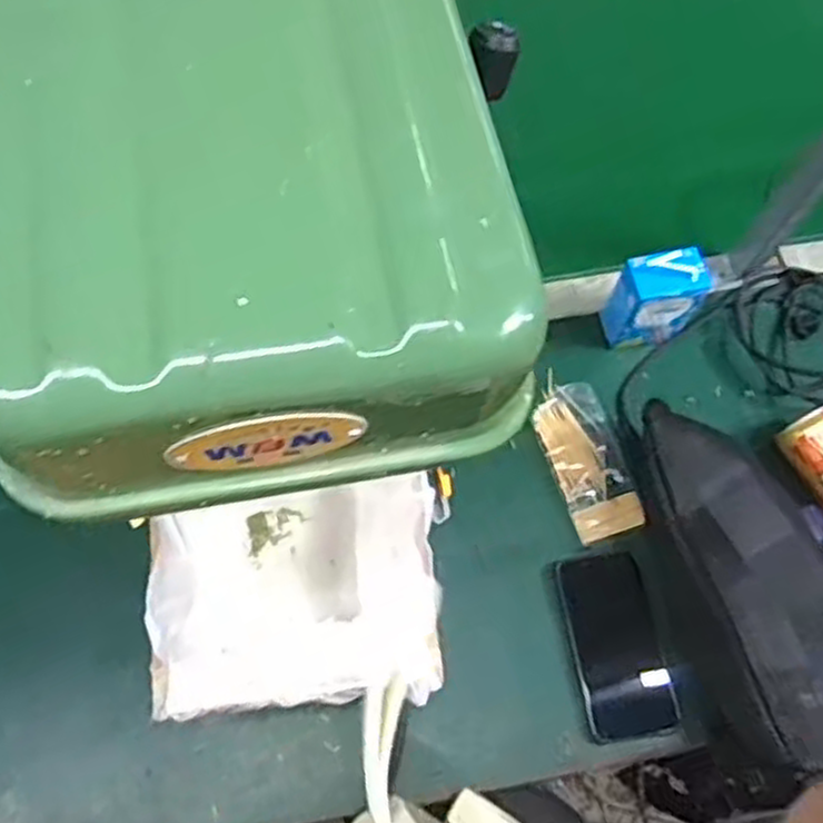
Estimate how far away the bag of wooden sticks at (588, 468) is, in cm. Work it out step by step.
Edge pixels: (549, 371), (618, 536)
Actual size parallel to the image plane ≈ 16.3 cm
Size in pixels = √((618 − 549)² + (536 − 371)²) = 179 px
Focal length ≈ 860 px
Depth = focal length × actual size / size in pixels = 860 × 16.3 / 179 = 78.3 cm
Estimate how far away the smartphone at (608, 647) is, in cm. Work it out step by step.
Edge pixels: (595, 553), (641, 739)
Actual size parallel to the image plane ≈ 16.0 cm
Size in pixels = √((641 − 595)² + (739 − 553)²) = 192 px
Depth = focal length × actual size / size in pixels = 860 × 16.0 / 192 = 71.7 cm
